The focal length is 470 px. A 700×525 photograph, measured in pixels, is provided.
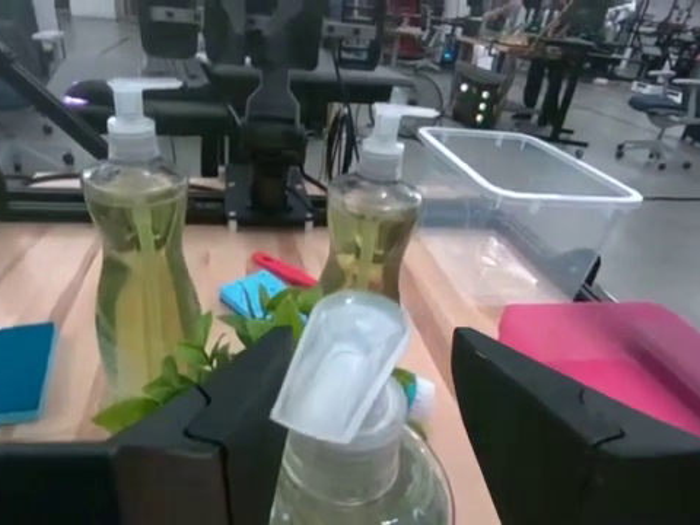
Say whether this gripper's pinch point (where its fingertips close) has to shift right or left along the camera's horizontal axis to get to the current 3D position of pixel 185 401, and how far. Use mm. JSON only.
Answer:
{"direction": "left", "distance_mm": 30}

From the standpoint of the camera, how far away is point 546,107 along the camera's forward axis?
4901mm

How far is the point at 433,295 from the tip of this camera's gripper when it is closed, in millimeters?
478

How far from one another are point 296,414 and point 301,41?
1.212ft

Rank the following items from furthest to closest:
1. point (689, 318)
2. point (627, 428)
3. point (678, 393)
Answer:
point (689, 318) → point (678, 393) → point (627, 428)

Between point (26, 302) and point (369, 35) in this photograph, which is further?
point (26, 302)

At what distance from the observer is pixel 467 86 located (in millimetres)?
5025

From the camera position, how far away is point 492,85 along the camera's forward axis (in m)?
4.887

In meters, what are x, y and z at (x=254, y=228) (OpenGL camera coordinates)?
(-0.137, 0.049, -0.673)

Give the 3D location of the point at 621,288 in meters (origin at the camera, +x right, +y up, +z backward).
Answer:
(1.466, -0.138, -2.618)

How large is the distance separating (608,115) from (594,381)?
235.52 inches

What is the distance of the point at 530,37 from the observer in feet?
15.426

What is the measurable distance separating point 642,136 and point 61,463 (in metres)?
6.255

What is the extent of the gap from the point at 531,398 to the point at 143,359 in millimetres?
321

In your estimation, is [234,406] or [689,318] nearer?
[234,406]

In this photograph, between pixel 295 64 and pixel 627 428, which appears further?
pixel 295 64

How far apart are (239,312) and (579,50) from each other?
5065 mm

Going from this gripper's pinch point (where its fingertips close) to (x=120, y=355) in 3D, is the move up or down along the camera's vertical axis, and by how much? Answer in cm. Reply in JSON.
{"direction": "down", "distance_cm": 4.9}

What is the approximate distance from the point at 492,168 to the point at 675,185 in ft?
14.390

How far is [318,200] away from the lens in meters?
0.738

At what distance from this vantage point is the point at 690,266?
2.960 metres

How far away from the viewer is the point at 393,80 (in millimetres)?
1100

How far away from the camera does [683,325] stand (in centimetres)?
46.9

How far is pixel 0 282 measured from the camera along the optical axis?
492 millimetres

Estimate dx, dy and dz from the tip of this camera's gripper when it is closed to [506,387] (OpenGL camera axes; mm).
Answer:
(21, -2, 28)

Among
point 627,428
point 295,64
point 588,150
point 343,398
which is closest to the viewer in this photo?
point 627,428

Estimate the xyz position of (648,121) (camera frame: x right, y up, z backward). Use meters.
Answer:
(3.259, 1.541, -5.310)
